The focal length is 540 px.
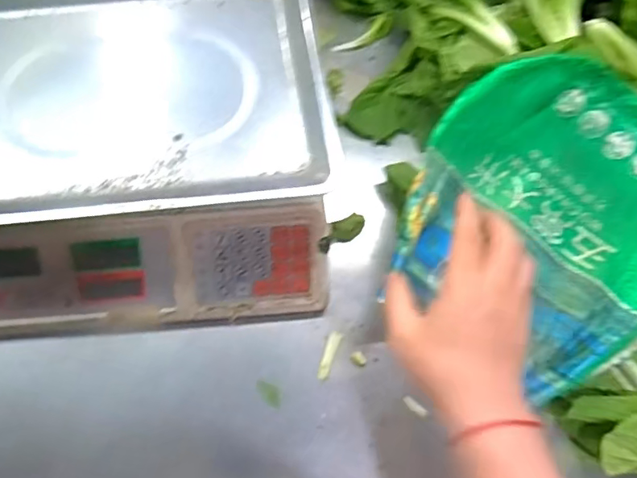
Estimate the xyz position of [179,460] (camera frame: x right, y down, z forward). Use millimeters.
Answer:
(-116, 184, 431)

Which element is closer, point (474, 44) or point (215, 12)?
point (215, 12)

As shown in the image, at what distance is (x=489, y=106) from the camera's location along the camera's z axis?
0.493m

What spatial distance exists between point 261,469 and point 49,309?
0.751 feet

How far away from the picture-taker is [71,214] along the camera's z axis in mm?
390

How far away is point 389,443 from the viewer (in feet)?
1.526

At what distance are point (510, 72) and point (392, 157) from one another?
137 mm

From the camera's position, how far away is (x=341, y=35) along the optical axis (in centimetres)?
62.3

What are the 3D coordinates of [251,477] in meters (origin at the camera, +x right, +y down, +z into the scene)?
(-0.057, 0.198, 0.440)

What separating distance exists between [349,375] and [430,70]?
1.017 ft

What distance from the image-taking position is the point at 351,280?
20.40 inches

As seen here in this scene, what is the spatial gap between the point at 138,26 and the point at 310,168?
21.6 centimetres

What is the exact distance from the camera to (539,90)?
1.641 ft

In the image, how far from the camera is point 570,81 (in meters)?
0.502

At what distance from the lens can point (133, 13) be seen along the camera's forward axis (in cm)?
47.8

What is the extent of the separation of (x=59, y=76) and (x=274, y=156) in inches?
8.22

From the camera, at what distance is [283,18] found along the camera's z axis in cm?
48.0

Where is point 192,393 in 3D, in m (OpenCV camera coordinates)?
(-0.110, 0.134, 0.451)

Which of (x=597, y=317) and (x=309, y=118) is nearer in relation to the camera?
(x=309, y=118)

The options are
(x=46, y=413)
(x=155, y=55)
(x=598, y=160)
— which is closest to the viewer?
(x=46, y=413)

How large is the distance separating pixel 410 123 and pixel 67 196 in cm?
35.7

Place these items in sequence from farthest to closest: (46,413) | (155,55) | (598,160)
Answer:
(598,160) > (155,55) > (46,413)

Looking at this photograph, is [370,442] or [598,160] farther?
[598,160]
